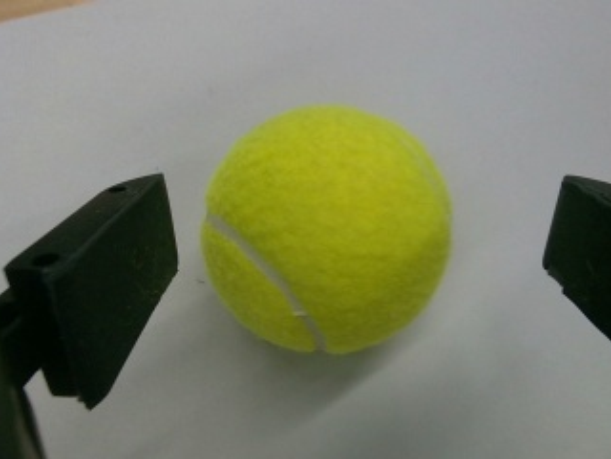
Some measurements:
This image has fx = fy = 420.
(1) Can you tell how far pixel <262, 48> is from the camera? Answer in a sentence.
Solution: I'd estimate 0.18 metres.
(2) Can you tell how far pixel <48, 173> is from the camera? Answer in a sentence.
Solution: I'd estimate 0.15 metres.
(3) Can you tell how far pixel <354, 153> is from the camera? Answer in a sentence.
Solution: I'd estimate 0.09 metres.
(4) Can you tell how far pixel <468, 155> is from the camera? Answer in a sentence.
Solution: I'd estimate 0.17 metres.
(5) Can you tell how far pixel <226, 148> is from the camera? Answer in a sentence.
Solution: I'd estimate 0.16 metres.
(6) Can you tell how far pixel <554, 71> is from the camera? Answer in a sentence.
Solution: I'd estimate 0.19 metres.
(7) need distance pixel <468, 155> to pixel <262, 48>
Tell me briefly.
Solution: Somewhere around 0.10 metres.
